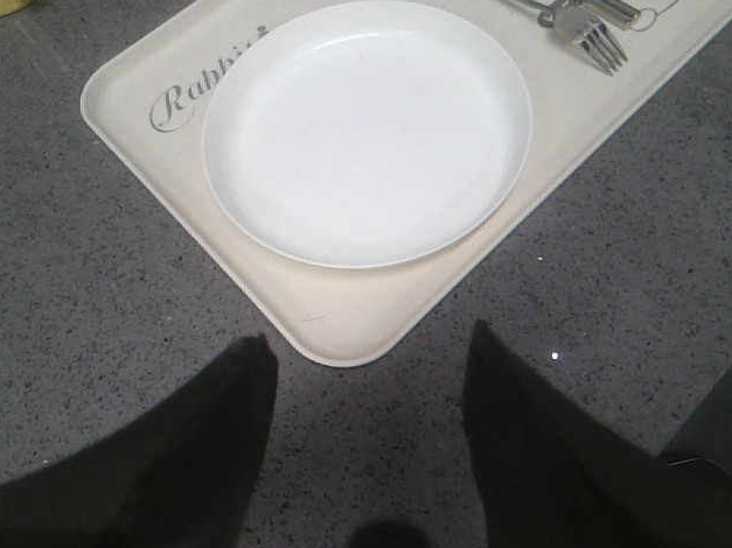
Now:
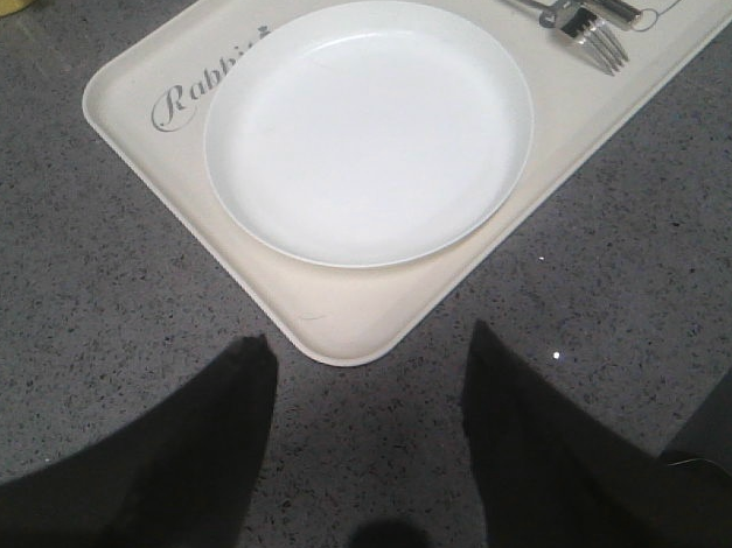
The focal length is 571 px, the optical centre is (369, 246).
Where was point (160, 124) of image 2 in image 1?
[158, 124]
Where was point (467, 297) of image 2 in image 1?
[465, 298]
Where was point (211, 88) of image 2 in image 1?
[210, 88]
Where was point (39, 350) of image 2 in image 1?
[37, 351]
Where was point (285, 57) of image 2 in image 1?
[283, 57]
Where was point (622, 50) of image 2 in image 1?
[621, 50]
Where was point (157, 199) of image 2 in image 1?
[155, 200]
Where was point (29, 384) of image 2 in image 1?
[27, 385]
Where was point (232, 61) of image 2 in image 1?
[231, 61]
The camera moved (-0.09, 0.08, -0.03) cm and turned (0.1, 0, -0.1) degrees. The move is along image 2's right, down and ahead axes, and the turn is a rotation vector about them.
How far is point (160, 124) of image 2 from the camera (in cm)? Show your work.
In image 1: (158, 124)
Lens distortion: small
Corrected for the turn = (158, 124) rotated by (-0.1, 0, 0.1) degrees = (158, 125)
Parallax in x = 158 - 160 = -2 px, too small to triangulate
Depth ≈ 36.4 cm
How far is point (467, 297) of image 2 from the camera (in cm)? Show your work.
In image 1: (465, 298)
Lens distortion: small
Corrected for the turn = (465, 298) rotated by (-0.1, 0, 0.1) degrees = (465, 299)
Parallax in x = 465 - 467 = -2 px, too small to triangulate
Depth ≈ 29.0 cm
